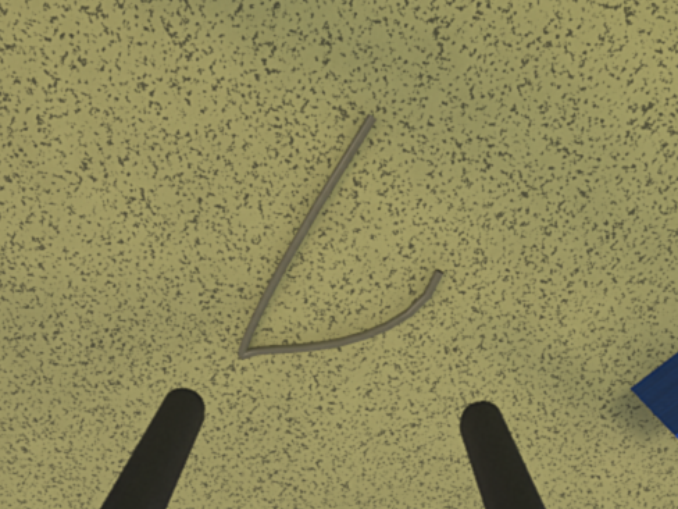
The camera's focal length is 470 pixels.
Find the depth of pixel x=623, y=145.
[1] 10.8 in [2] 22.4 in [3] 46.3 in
[1]
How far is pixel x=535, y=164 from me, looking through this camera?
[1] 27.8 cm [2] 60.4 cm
[1]
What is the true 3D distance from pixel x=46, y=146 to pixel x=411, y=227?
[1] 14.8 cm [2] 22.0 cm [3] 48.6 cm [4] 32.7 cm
[2]
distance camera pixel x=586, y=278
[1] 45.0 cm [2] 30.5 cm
[2]
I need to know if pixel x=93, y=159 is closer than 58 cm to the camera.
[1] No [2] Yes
[2]
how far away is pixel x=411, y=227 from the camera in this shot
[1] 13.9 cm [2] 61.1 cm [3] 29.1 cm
[3]
